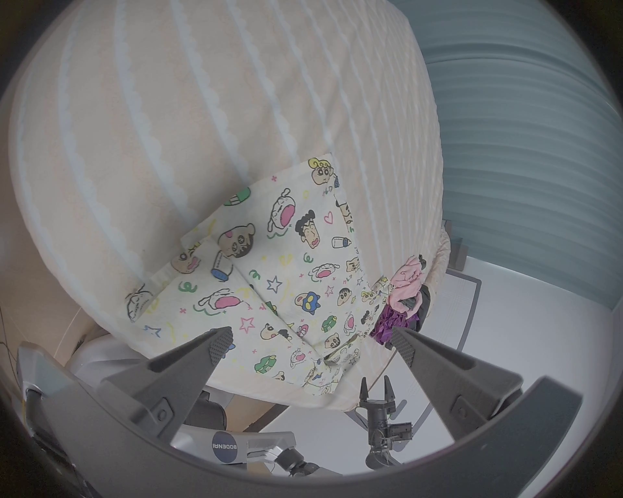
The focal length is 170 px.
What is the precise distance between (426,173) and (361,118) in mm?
516

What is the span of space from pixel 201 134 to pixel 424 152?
2.577 ft

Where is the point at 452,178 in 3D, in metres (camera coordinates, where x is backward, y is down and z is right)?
(-1.051, -0.571, 1.148)

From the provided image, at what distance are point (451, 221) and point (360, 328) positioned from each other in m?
1.582

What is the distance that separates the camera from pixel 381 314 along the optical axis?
60.1 cm

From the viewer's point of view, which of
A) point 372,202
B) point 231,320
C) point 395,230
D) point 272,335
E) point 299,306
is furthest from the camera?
point 395,230

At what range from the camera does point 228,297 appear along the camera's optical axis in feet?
0.606

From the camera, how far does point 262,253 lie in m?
0.218

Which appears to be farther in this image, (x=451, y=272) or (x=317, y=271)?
(x=451, y=272)

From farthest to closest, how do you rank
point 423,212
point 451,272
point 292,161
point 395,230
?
point 451,272 > point 423,212 > point 395,230 > point 292,161

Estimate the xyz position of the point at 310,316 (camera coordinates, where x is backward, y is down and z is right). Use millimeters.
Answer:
(-315, 131, -1)

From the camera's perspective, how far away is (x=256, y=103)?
161 mm

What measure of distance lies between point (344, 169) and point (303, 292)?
0.234 meters

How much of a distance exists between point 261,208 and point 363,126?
27.7 centimetres

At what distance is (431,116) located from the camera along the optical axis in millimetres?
584

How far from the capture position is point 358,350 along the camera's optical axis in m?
0.492

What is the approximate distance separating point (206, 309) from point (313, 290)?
0.188 m

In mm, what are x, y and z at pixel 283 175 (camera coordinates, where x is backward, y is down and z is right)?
(-211, -98, -37)

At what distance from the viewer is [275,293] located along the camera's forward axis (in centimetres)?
25.1

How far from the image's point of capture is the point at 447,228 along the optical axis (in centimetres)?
136.9

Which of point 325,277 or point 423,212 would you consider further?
point 423,212

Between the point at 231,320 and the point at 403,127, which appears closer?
the point at 231,320

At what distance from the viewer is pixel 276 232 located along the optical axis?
0.224 m
